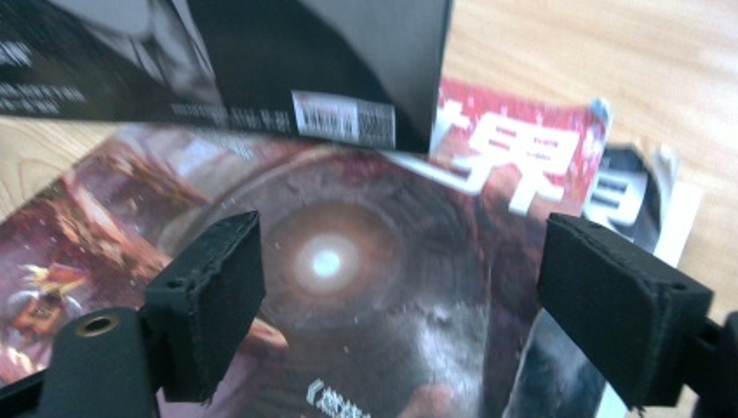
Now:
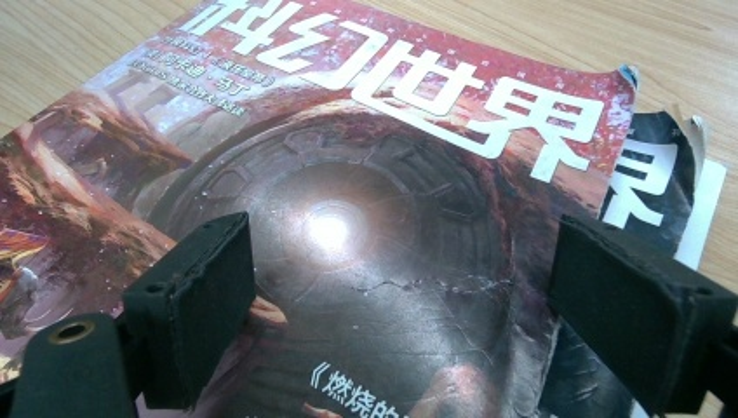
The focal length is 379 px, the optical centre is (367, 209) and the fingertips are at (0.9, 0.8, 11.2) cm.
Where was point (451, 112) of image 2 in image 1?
[438, 150]
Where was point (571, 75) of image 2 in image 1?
[550, 109]
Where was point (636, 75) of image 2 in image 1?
[606, 108]
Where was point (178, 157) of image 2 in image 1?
[195, 197]
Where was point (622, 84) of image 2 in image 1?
[595, 117]
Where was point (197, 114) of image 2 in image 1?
[212, 157]
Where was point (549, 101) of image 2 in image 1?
[528, 136]
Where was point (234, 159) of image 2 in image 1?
[243, 198]
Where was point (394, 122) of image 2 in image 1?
[385, 161]
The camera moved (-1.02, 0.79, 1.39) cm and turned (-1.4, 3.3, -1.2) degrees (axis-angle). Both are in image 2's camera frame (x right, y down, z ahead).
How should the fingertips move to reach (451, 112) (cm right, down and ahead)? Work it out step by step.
Same point in image 1: (438, 150)
Lens distortion: small
Corrected for the turn = (438, 150) rotated by (1.4, -3.3, 1.2) degrees = (417, 142)
Shift in x = 417 - 451 = -34 px
Pixels from centre = 417 - 367 = 50 px
Depth = (focal length · move right - pixels from centre · move ahead) / shift = (379 · (-1.02) - 50 · 1.39) / (-34) = (-386.58 - 69.5) / (-34) = -456.08 / (-34) = 13.4 cm
Right of the camera = (x - centre x) · depth / focal length = (451 - 367) · 13.4 / 379 = 3.0 cm
Down from the camera = (y - centre y) · depth / focal length = (112 - 209) · 13.4 / 379 = -3.4 cm
From the fingertips = (right, down, depth) - fingertips = (3.0, -3.4, 13.4) - (0.9, 0.8, 11.2) = (2.1, -4.2, 2.2) cm
Between the fingers? no
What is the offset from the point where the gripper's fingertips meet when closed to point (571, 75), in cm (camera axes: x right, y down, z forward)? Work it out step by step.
Same point in image 1: (550, 109)
Lens distortion: small
Corrected for the turn = (550, 109) rotated by (1.4, -3.3, 1.2) degrees = (527, 105)
Shift in x = 527 - 571 = -44 px
Pixels from centre = 527 - 367 = 160 px
Depth = (focal length · move right - pixels from centre · move ahead) / shift = (379 · (-1.02) - 160 · 1.39) / (-44) = (-386.58 - 222.4) / (-44) = -608.98 / (-44) = 13.8 cm
Right of the camera = (x - centre x) · depth / focal length = (571 - 367) · 13.8 / 379 = 7.4 cm
Down from the camera = (y - centre y) · depth / focal length = (75 - 209) · 13.8 / 379 = -4.9 cm
From the fingertips = (right, down, depth) - fingertips = (7.4, -4.9, 13.8) - (0.9, 0.8, 11.2) = (6.5, -5.7, 2.6) cm
Between the fingers? no
